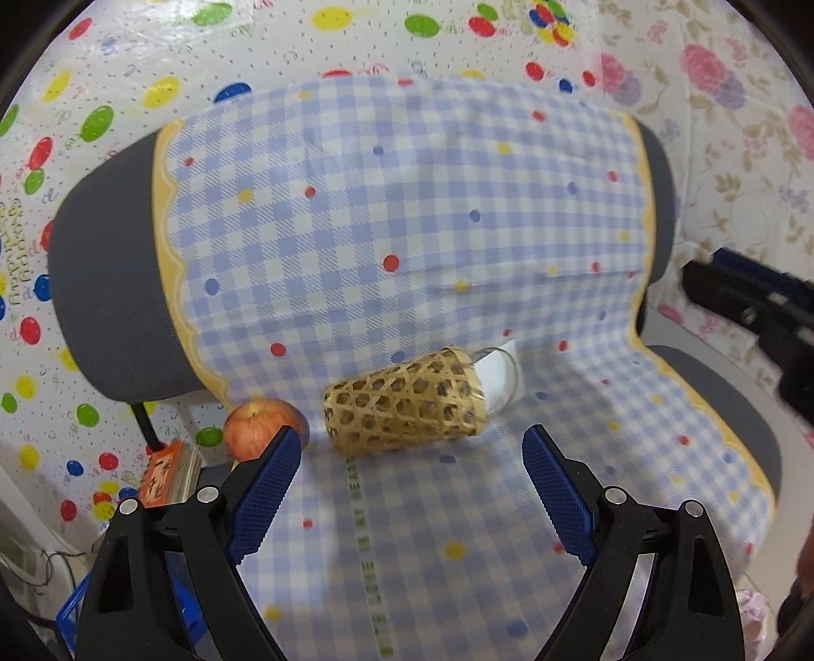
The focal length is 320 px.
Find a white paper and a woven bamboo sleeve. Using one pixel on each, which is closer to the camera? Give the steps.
White paper: pixel (496, 373), depth: about 31.7 cm
Woven bamboo sleeve: pixel (407, 401), depth: about 26.2 cm
Comparison: 26.2 < 31.7
Answer: woven bamboo sleeve
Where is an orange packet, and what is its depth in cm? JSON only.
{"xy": [163, 473], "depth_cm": 24.2}
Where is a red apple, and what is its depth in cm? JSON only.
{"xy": [262, 427], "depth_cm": 26.7}
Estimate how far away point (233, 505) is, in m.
0.07
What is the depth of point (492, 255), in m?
0.29
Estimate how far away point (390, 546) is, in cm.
21.0
